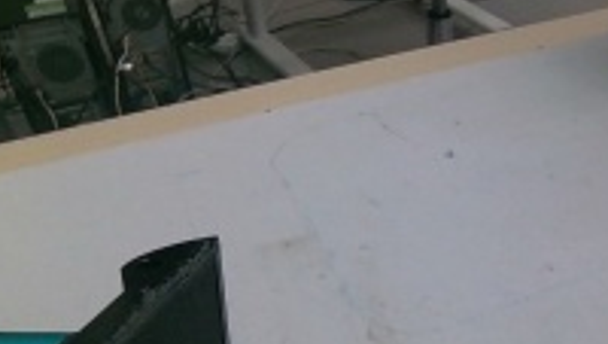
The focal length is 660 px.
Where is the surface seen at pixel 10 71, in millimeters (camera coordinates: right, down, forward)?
(-562, -189, 1436)

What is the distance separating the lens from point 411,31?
202.0 cm

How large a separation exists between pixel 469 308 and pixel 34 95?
52.95 inches

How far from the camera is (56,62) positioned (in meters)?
1.438

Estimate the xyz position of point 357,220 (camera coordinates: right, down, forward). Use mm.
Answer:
(28, 25, 335)

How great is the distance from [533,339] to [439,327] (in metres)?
0.040

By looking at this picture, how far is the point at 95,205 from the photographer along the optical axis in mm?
375

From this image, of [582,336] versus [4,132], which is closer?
[582,336]

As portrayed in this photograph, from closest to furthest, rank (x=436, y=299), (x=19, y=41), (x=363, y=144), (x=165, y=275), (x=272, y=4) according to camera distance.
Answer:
1. (x=165, y=275)
2. (x=436, y=299)
3. (x=363, y=144)
4. (x=19, y=41)
5. (x=272, y=4)

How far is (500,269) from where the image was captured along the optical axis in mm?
293

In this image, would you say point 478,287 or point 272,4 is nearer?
point 478,287

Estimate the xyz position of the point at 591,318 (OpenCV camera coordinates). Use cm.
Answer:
(12.2, 6.2, 26.1)

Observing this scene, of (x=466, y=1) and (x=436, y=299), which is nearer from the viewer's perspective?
(x=436, y=299)

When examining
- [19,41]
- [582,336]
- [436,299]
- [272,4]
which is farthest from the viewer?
[272,4]

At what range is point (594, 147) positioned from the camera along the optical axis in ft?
1.184

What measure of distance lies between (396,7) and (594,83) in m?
1.830

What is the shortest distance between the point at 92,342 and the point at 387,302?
225mm

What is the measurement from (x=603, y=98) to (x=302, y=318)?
0.815 feet

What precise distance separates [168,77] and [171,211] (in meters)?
1.403

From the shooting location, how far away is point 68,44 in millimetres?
1426

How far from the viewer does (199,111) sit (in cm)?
45.9

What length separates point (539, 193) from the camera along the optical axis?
1.095ft

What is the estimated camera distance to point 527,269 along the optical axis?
11.43 inches
